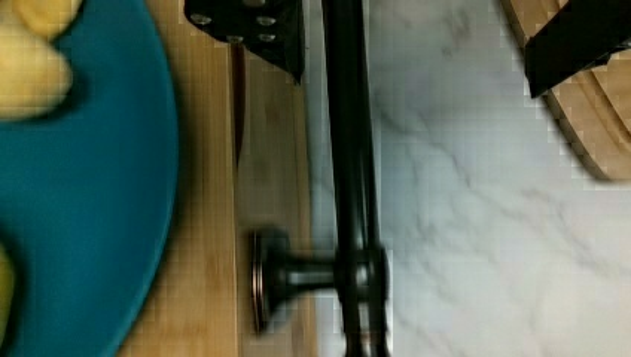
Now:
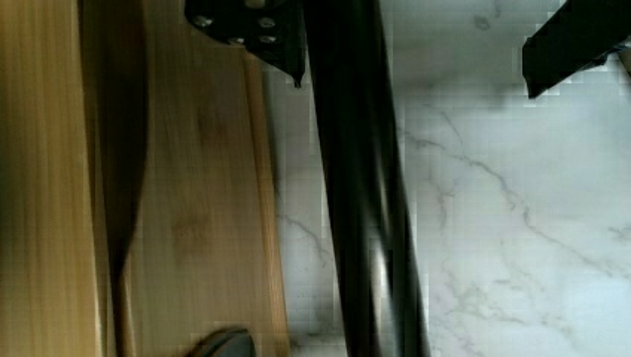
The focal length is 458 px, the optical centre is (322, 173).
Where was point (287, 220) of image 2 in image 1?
[315, 179]
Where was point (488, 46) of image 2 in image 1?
[450, 71]
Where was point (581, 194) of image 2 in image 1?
[503, 168]
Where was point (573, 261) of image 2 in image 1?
[496, 211]
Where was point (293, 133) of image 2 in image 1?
[321, 122]
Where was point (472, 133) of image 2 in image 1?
[437, 126]
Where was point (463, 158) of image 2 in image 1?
[430, 142]
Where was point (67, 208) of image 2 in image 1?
[220, 141]
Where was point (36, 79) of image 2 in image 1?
[208, 85]
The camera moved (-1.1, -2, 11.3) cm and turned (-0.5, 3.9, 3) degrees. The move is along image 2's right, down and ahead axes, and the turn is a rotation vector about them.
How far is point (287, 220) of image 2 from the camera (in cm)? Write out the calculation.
Same point in image 1: (315, 179)
Lens distortion: small
Without the rotation = (315, 179) rotated by (0.5, -3.9, -3) degrees = (284, 176)
Shift in y = 176 - 220 = -44 px
Pixels from centre = 176 - 173 = 3 px
Depth = (focal length * move down - pixels from centre * move ahead) / shift = (458 * (-2) - 3 * 11.3) / (-44) = (-916 - 33.9) / (-44) = -949.9 / (-44) = 21.6 cm
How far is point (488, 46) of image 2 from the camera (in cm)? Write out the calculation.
Same point in image 1: (450, 71)
Lens distortion: small
Without the rotation = (450, 71) rotated by (0.5, -3.9, -3) degrees = (412, 63)
Shift in x = 412 - 488 = -76 px
Pixels from centre = 412 - 322 = 90 px
Depth = (focal length * move right - pixels from centre * move ahead) / shift = (458 * (-1.1) - 90 * 11.3) / (-76) = (-503.8 - 1017) / (-76) = -1520.8 / (-76) = 20.0 cm
